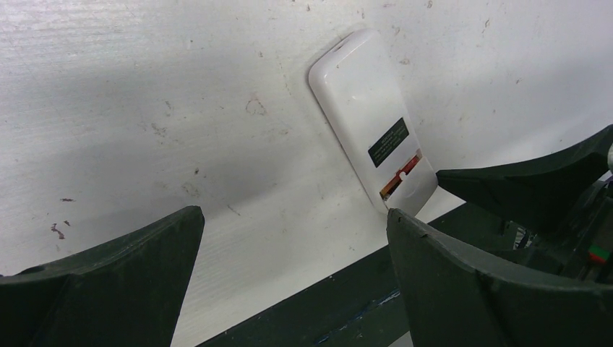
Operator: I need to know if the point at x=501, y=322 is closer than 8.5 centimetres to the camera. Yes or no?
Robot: yes
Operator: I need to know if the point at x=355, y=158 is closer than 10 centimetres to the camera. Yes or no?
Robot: no
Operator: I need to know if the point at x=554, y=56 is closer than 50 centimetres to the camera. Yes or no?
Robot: yes
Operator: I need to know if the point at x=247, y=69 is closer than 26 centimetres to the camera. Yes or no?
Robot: yes
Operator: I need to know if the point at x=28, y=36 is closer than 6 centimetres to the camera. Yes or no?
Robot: no
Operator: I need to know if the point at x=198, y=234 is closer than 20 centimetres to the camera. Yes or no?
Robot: yes
